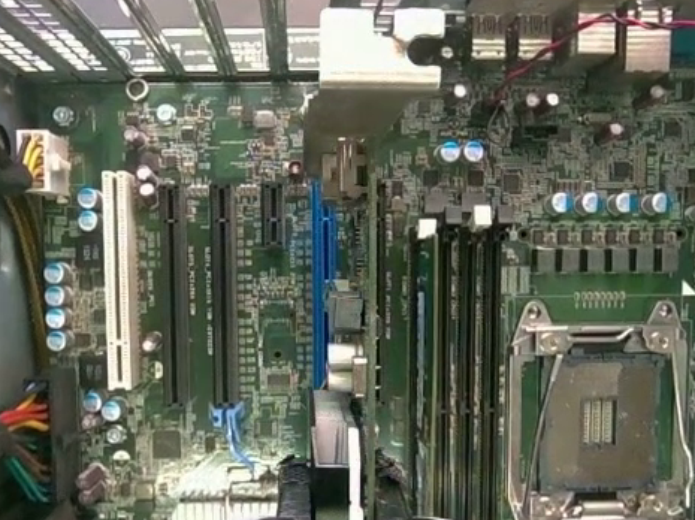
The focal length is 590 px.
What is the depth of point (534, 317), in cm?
24.5
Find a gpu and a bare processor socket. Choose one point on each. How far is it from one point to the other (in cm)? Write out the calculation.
Gpu: at (334, 457), depth ≈ 13.3 cm
Bare processor socket: at (598, 426), depth ≈ 24.8 cm
Difference across the image ≈ 11.9 cm
Depth difference = 24.8 - 13.3 = 11.5 cm
Total distance = sqrt(difference across the image^2 + depth difference^2) = sqrt(11.9^2 + 11.5^2) = 16.5 cm
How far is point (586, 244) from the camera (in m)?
0.243
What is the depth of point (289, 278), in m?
0.243
